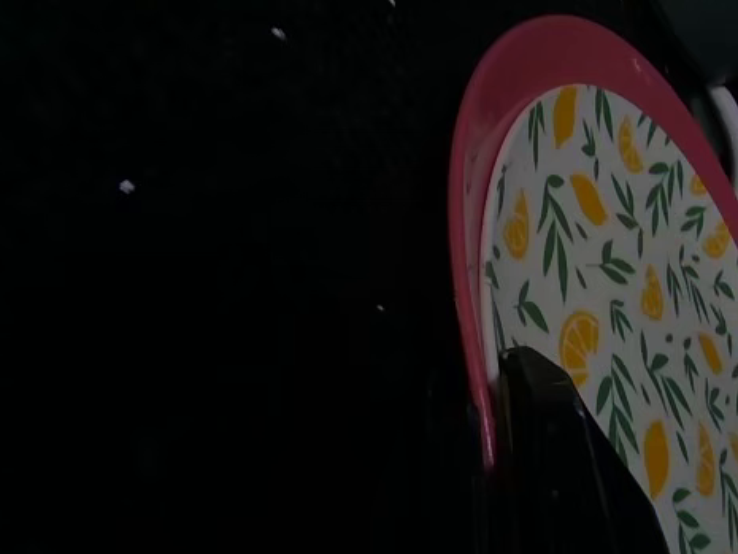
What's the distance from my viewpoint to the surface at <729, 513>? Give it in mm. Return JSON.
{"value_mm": 173}
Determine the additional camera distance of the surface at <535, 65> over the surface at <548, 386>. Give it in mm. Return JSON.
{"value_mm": 58}
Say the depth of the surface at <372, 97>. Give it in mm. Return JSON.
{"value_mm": 147}
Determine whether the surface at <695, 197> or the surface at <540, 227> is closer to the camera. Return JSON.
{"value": "surface at <540, 227>"}
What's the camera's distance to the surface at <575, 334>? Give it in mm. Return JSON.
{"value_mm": 146}
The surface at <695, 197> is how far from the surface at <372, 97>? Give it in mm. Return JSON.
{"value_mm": 119}
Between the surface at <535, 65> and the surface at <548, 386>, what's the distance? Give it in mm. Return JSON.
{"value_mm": 86}
